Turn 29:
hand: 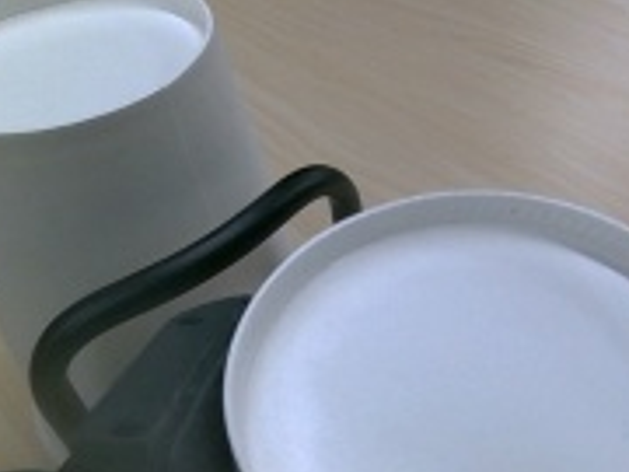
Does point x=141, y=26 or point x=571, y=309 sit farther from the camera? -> point x=141, y=26
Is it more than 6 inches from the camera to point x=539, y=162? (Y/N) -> Y
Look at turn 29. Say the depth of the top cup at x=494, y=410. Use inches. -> 3.0 inches
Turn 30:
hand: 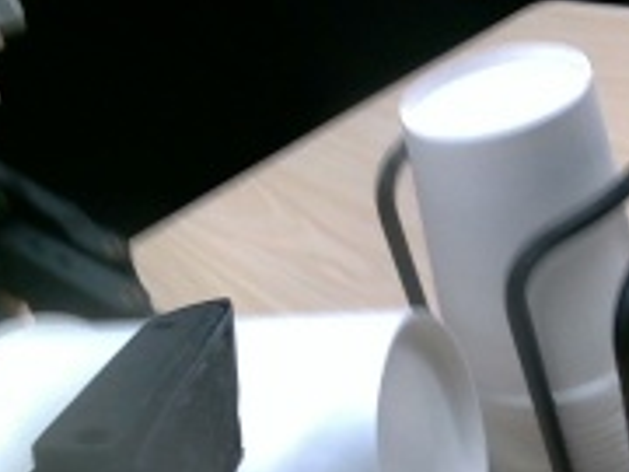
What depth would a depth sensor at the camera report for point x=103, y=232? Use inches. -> 9.0 inches
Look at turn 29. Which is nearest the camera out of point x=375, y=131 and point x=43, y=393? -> point x=43, y=393
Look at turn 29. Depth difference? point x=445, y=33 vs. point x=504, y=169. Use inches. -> 3.8 inches
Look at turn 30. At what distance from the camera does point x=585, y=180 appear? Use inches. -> 7.7 inches
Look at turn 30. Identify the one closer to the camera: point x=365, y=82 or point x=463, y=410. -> point x=463, y=410
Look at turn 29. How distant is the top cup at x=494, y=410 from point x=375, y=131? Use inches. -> 12.0 inches
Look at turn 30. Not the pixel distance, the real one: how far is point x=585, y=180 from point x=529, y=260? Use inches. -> 1.2 inches
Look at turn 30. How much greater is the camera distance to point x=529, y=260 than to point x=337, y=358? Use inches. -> 2.6 inches
